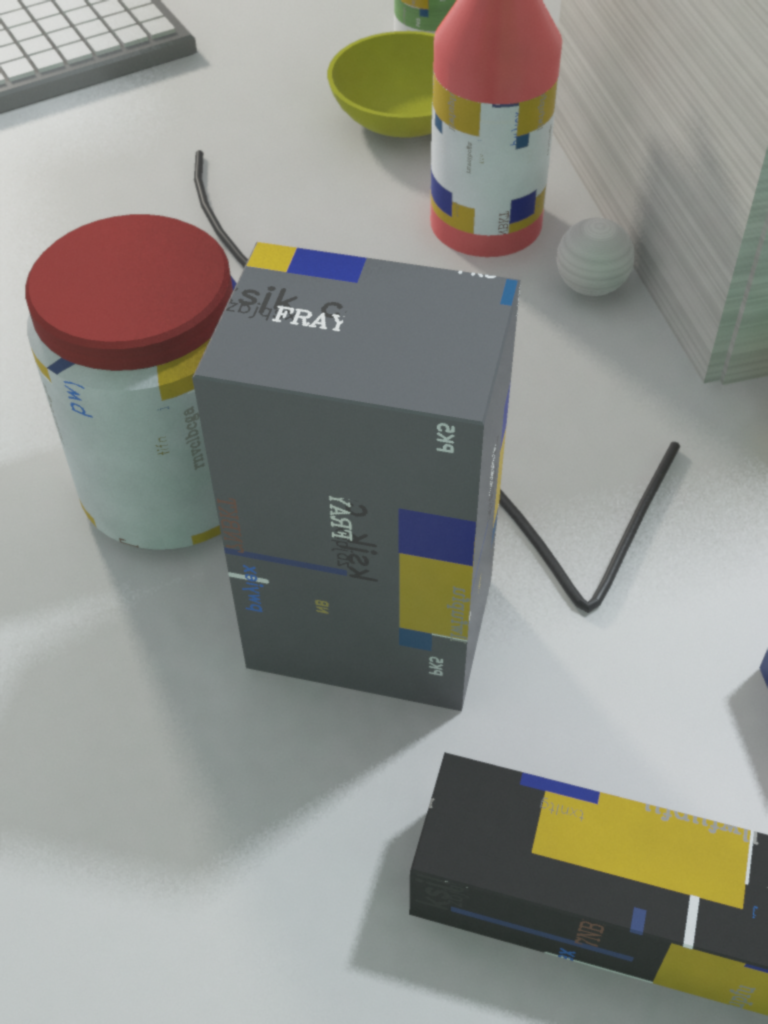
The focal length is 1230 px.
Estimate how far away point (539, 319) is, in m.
0.636
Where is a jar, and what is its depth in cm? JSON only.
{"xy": [131, 370], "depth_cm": 46.0}
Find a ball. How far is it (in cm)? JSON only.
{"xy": [595, 256], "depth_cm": 61.7}
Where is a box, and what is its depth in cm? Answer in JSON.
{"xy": [359, 465], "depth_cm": 38.8}
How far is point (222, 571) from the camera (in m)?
0.536
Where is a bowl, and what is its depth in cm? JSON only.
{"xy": [386, 82], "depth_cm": 76.5}
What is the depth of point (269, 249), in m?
0.411
